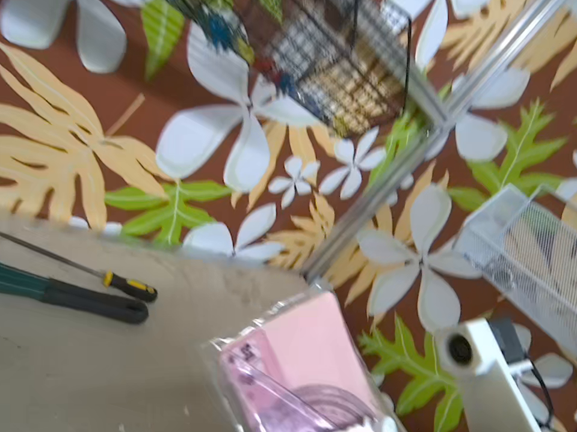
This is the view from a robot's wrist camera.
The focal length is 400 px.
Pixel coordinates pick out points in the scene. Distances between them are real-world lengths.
Question: What distance separates pixel <511, 3> from pixel <156, 101>?
Answer: About 594 mm.

Question: Please give distance of pixel <504, 194> from pixel <315, 248>.
Answer: About 381 mm.

Question: the depth at pixel <504, 194>?
Answer: About 621 mm.

Question: distance from camera to pixel <6, 403>?
Answer: About 282 mm.

Question: Camera distance of pixel <415, 255>?
Answer: About 780 mm.

